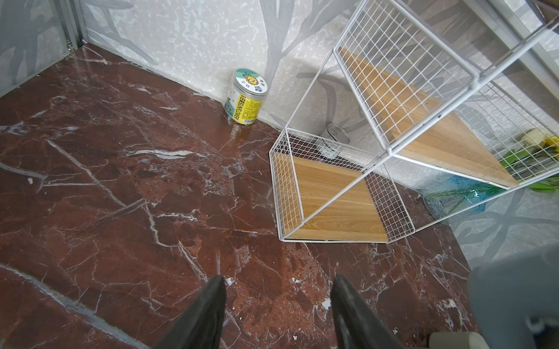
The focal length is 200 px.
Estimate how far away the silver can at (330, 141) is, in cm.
54.1
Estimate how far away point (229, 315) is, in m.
0.267
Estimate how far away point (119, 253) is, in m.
0.248
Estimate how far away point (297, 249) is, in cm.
36.7
